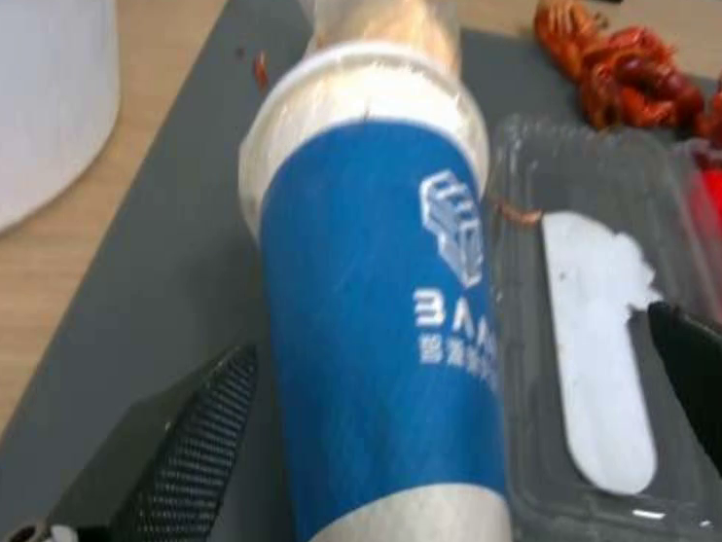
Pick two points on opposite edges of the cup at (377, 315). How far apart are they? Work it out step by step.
Real span ≈ 6.7 cm
Edge pixels: (270, 333), (491, 298)
Span in the image = sqrt((491 - 270)^2 + (333 - 298)^2) = 224 px
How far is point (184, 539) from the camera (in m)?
0.088
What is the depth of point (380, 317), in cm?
12.1
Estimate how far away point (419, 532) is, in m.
0.102
